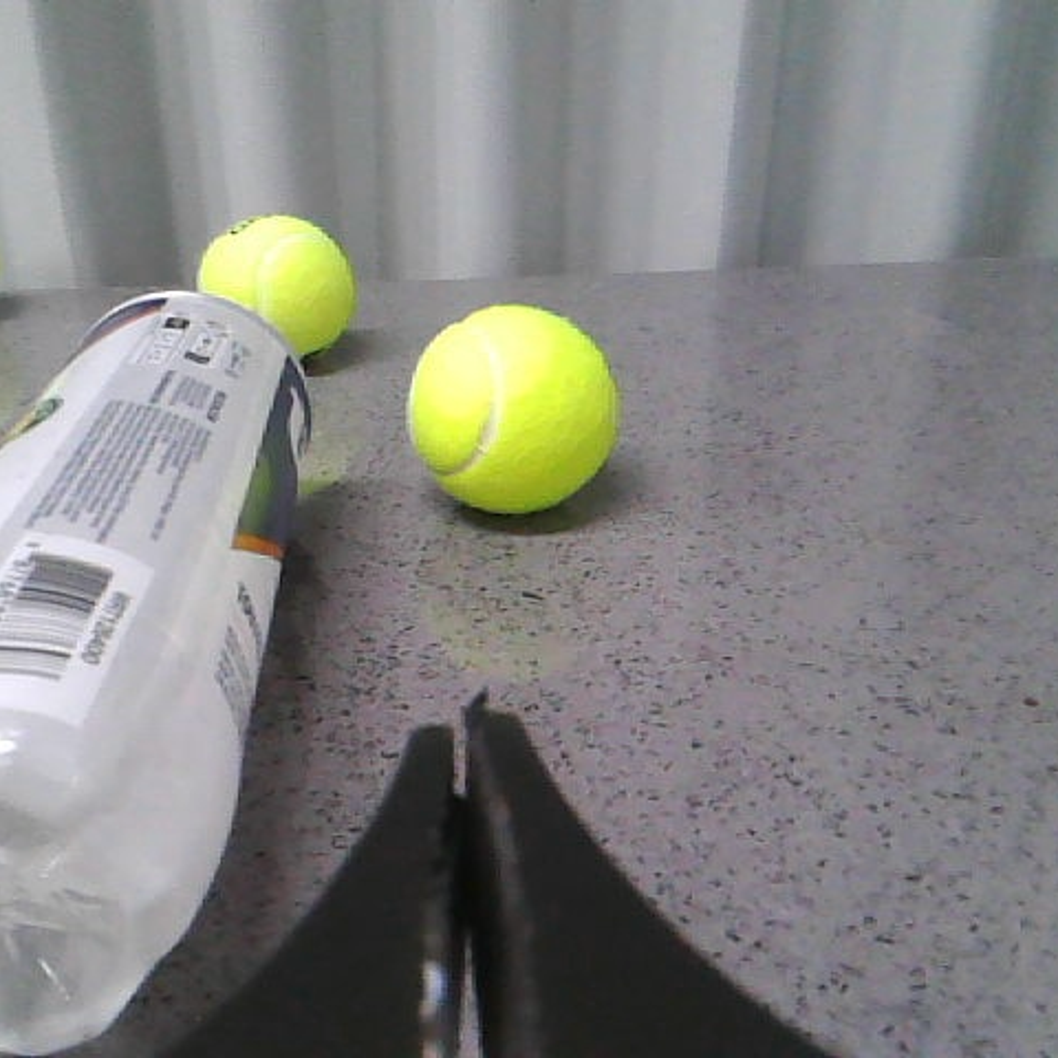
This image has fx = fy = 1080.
- Give me the width of the ball seen at (514,406), please. Reply in plain English.
- It's about 6.7 centimeters across.
- The ball seen at (514,406) or the can seen at (82,664), farther from camera? Reply in plain English.
- the ball
